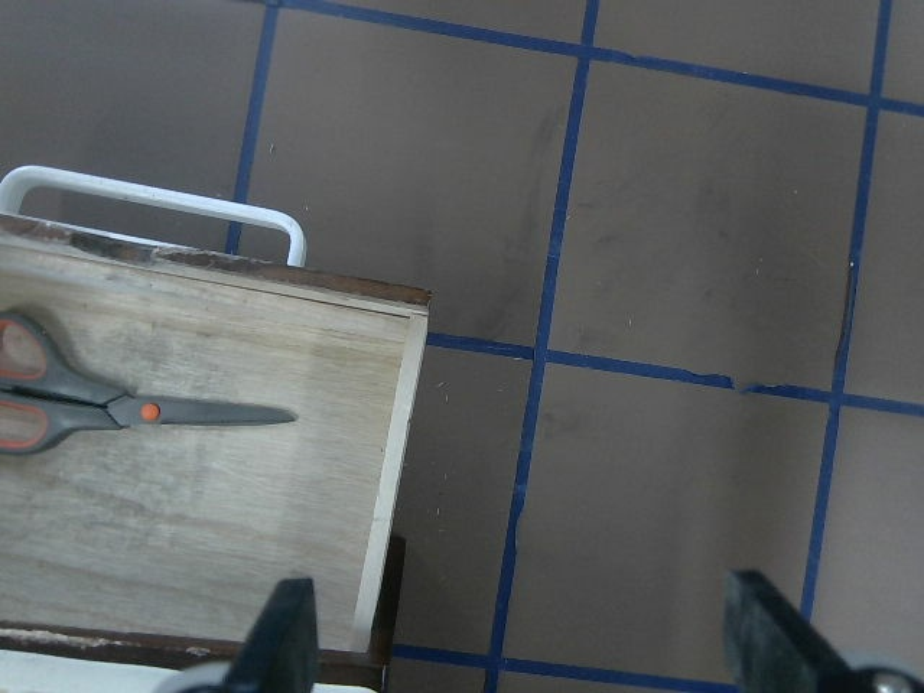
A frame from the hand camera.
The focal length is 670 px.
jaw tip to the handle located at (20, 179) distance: 13.8 inches
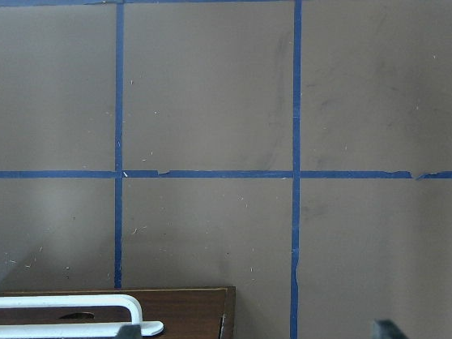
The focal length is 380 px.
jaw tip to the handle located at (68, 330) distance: 11.7 inches
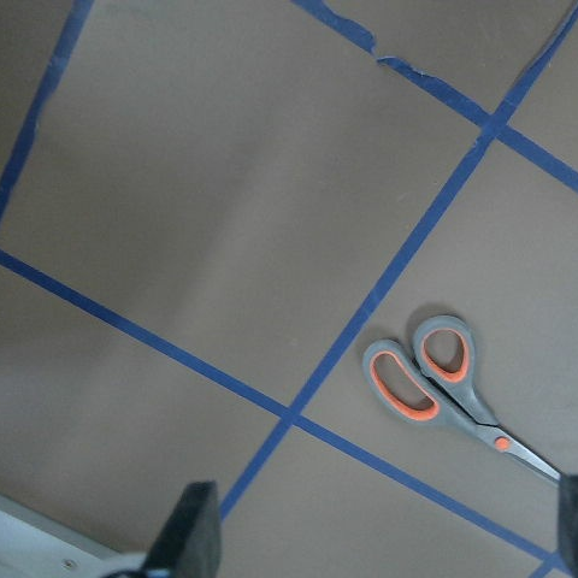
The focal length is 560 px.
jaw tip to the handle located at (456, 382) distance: 8.9 inches
